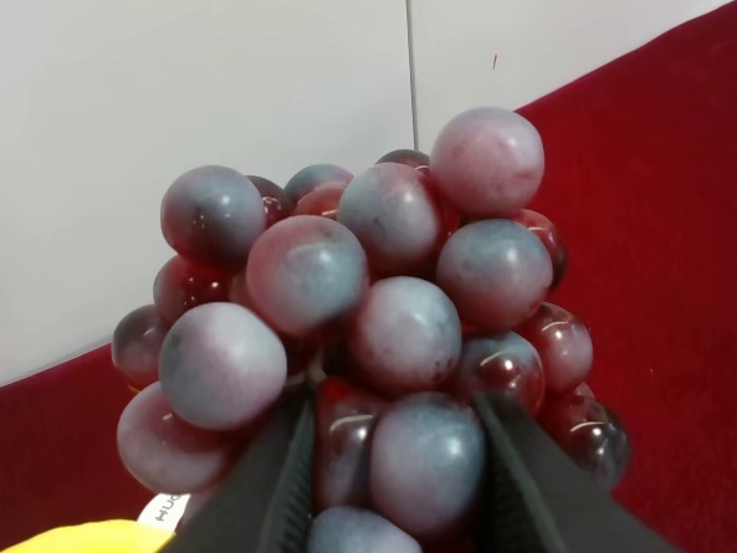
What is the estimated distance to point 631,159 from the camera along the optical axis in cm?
55.2

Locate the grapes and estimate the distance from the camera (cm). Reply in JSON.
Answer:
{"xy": [383, 308], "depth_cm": 10.9}

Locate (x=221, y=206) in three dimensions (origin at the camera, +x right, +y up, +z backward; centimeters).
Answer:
(-2.3, 1.1, -11.8)

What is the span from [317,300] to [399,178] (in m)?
0.026

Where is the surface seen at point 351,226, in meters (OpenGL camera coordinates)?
(-0.003, 0.008, -0.119)

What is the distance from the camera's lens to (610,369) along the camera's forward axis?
43.5 cm

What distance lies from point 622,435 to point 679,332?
1.164 ft

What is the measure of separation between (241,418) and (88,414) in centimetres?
38.4

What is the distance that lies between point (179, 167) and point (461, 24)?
8.66 inches

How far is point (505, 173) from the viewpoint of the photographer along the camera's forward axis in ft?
0.369

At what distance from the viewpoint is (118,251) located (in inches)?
18.89

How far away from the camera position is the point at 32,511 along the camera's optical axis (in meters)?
0.412

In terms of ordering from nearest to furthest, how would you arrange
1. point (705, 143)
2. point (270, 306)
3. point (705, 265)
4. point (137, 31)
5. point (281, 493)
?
point (281, 493) < point (270, 306) < point (137, 31) < point (705, 265) < point (705, 143)

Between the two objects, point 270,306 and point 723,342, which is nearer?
point 270,306

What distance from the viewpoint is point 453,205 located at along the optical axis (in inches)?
4.69

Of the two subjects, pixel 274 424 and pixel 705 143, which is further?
pixel 705 143

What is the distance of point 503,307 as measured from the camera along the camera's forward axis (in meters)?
0.115

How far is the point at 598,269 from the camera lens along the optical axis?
1.592ft
